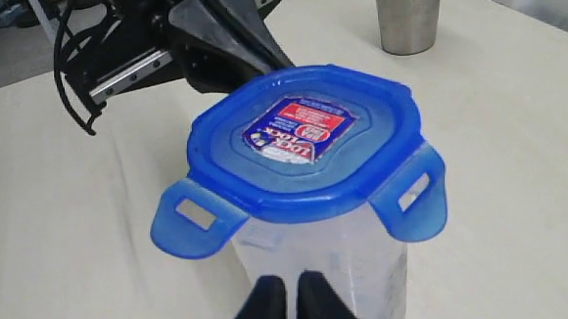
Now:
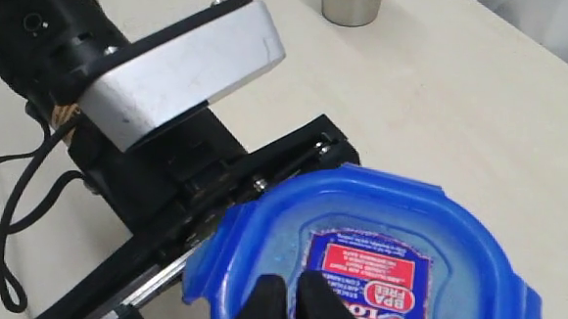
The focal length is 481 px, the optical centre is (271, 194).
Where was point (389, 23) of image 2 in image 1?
[446, 48]
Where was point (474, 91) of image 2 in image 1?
[531, 93]
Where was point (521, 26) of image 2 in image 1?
out of view
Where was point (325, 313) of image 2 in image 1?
on the gripper
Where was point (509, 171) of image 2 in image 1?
[567, 157]
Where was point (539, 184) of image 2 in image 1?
out of view
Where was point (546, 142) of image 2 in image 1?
out of view
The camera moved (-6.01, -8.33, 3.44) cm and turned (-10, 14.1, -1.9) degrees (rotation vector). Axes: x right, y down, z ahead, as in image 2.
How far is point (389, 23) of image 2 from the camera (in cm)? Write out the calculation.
In image 1: (446, 48)
Lens distortion: small
Without the rotation = (446, 48) rotated by (10, -14.1, 1.9) degrees = (334, -34)
Parallax in y = -34 - 23 = -57 px
Pixels from centre = -34 - 194 = -228 px
Depth = (focal length × move down - pixels from centre × move ahead) / parallax = (481 × (-8.33) - (-228) × 3.44) / (-57) = (-4006.73 - (-784.32)) / (-57) = -3222.41 / (-57) = 56.5 cm
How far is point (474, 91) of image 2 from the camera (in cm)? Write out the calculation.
In image 1: (531, 93)
Lens distortion: small
Without the rotation = (531, 93) rotated by (10, -14.1, 1.9) degrees = (406, 22)
Parallax in y = 22 - 91 = -69 px
Pixels from centre = 22 - 194 = -172 px
Depth = (focal length × move down - pixels from centre × move ahead) / parallax = (481 × (-8.33) - (-172) × 3.44) / (-69) = (-4006.73 - (-591.68)) / (-69) = -3415.05 / (-69) = 49.5 cm
